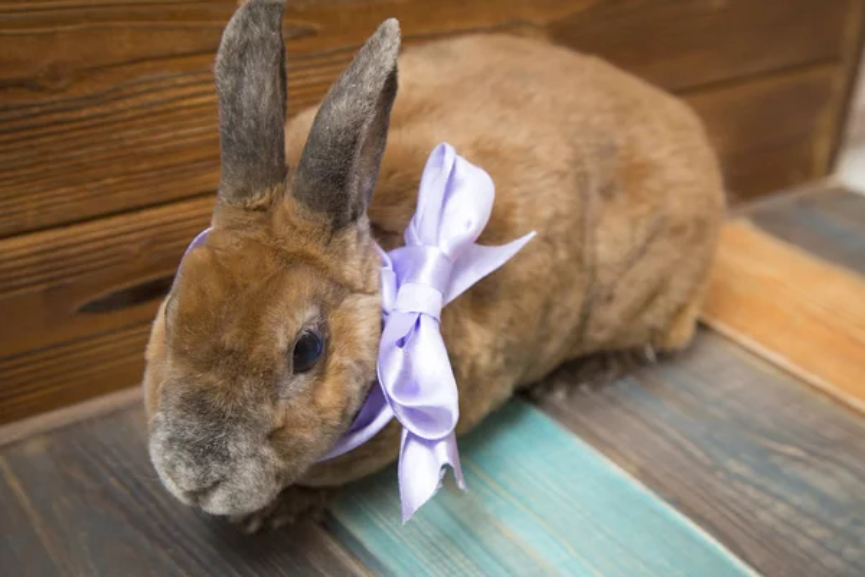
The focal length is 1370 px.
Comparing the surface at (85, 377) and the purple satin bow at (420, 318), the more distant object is the surface at (85, 377).
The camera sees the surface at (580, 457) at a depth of 648 mm.
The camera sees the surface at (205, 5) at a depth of 630 mm.
